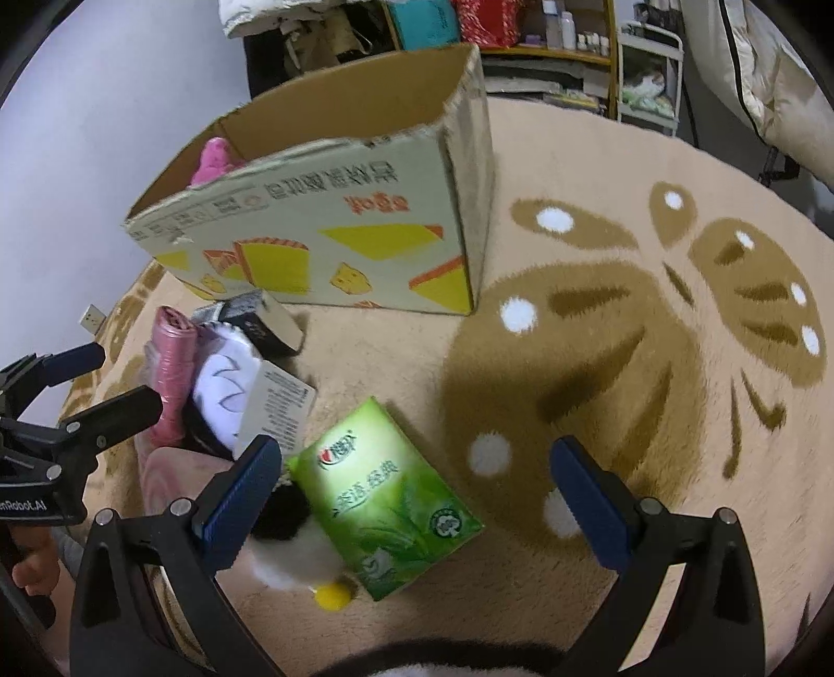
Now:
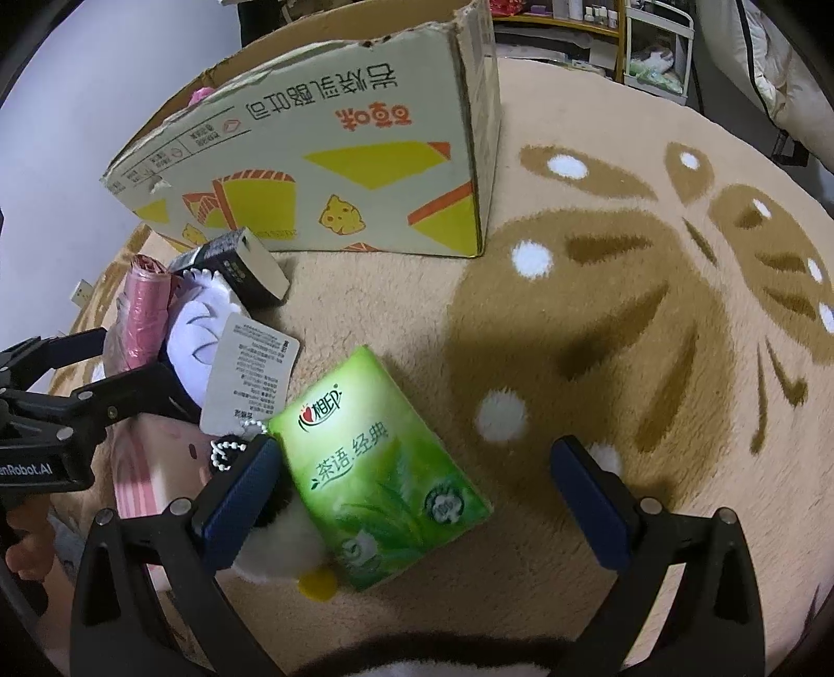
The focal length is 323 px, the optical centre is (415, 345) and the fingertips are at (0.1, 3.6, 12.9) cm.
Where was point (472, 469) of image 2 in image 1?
[465, 498]
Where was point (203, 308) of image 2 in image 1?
[227, 361]
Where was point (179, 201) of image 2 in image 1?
[199, 255]
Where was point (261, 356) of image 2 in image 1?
[285, 400]
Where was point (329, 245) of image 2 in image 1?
[339, 301]
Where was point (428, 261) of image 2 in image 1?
[427, 317]
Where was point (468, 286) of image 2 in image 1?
[462, 340]
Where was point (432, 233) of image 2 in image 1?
[430, 295]
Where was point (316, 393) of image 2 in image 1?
[332, 437]
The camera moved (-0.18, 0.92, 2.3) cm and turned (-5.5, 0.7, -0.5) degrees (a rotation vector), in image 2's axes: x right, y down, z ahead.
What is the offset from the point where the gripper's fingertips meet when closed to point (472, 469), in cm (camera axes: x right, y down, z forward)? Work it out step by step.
Match in image 1: (465, 498)
Lens distortion: small
Corrected for the turn = (465, 498) rotated by (5.5, -0.7, 0.5) degrees = (458, 462)
Disparity in x = 458 - 472 = -14 px
Pixels from centre = 458 - 415 = 43 px
Depth = (focal length * move right - pixels from centre * move ahead) / disparity = (323 * (-0.18) - 43 * 2.3) / (-14) = (-58.14 - 98.9) / (-14) = -157.04 / (-14) = 11.2 cm
Right of the camera: about 2.1 cm
Down from the camera: about 4.6 cm
Offset = (right, down, depth) - fingertips = (2.1, 4.6, 11.2) - (0.1, 3.6, 12.9) = (2.0, 1.0, -1.7) cm
Would the fingertips close on that exact spot? yes
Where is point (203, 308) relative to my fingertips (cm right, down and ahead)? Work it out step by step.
Match in image 1: (227, 361)
Lens distortion: too large to triangulate
Depth by eye: about 12.0 cm
Right of the camera: about -9.4 cm
Down from the camera: about -1.7 cm
Offset = (right, down, depth) - fingertips = (-9.4, -1.7, 12.0) - (0.1, 3.6, 12.9) = (-9.5, -5.3, -0.9) cm
Would the fingertips close on that exact spot? no
